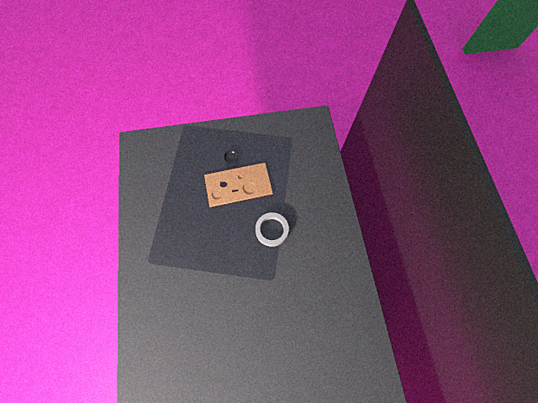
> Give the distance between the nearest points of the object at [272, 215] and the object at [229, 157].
216 millimeters
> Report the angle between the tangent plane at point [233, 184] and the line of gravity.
89°
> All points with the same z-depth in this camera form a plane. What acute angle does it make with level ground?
20°
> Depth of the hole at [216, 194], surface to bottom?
4 millimeters
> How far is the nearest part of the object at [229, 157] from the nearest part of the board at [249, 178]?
21 millimeters
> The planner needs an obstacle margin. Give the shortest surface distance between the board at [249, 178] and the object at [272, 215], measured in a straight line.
69 millimeters
